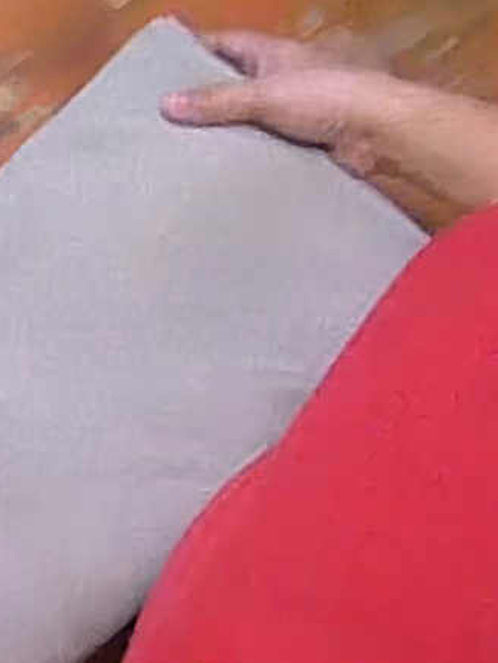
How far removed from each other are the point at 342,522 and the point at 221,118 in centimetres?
37.7

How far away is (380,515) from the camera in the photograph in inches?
11.43

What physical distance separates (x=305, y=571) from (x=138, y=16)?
0.613 metres

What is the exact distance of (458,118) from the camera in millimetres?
610

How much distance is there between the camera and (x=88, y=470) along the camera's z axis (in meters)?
0.578

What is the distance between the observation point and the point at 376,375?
1.134 ft

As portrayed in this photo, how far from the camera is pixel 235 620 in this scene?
0.284m

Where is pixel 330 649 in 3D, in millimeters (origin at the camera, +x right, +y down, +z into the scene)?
(16, 66, 259)

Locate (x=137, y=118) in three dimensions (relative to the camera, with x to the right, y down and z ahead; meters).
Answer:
(-0.063, -0.120, 0.642)

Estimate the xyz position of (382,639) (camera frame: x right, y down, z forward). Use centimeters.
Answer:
(2.7, 6.2, 25.5)

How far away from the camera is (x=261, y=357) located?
24.57 inches

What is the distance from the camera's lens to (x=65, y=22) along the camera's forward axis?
0.810m

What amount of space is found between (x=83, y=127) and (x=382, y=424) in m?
0.369

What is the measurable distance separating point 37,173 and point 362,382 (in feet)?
1.111

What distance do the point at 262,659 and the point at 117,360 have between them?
1.168 feet

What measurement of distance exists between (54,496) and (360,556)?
0.308 metres

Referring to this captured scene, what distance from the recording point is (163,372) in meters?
0.614

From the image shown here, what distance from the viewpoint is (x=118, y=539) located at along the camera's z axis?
0.561 meters
